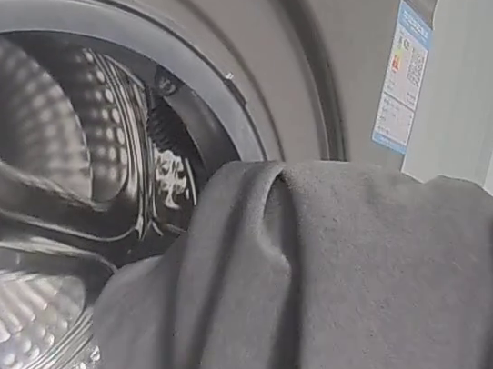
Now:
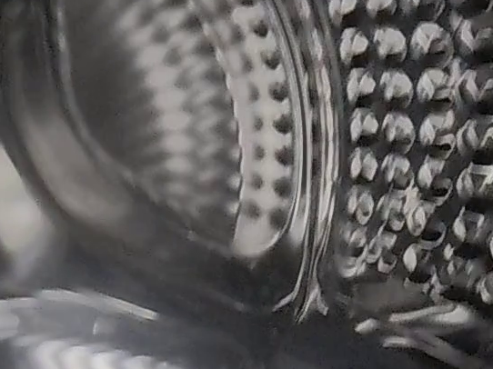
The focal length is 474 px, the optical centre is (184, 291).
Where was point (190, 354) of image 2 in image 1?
[77, 270]
